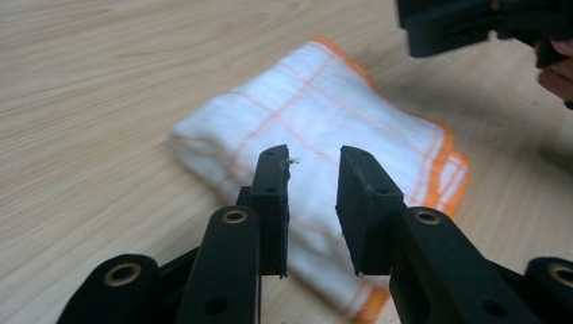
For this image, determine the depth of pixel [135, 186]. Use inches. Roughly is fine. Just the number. 6
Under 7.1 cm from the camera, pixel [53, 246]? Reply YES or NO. NO
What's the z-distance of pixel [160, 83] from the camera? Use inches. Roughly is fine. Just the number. 8
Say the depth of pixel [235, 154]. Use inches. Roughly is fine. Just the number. 6
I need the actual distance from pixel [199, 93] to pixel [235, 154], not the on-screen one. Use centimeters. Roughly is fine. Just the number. 7
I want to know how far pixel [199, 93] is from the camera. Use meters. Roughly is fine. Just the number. 0.19
